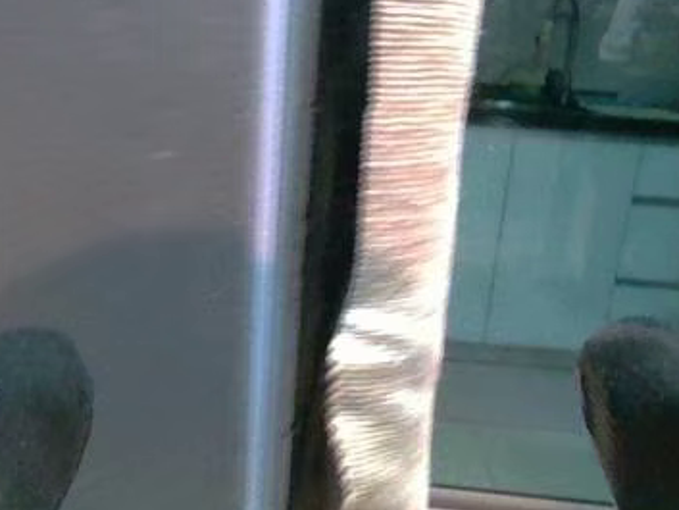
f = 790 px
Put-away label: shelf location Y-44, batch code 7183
- Give me the range from the camera to the spot at pixel (304,335). Give it in inches.
- The camera is 7.0 inches from the spot at pixel (304,335).
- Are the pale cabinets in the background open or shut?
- They look shut
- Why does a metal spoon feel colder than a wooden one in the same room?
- Metal conducts heat away from your hand faster than wood does.
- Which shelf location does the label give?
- Y-44
- Depth estimate for the spot at (418,204), please. Give it in inches.
- The camera is 6.8 inches from the spot at (418,204).
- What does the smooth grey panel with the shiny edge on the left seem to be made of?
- It looks like it is made of metal.
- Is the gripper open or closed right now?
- The gripper is open, with its two fingers well apart.
- How far does the camera sit from the spot at pixel (664,389), in inches?
- It's about 3.3 inches away.
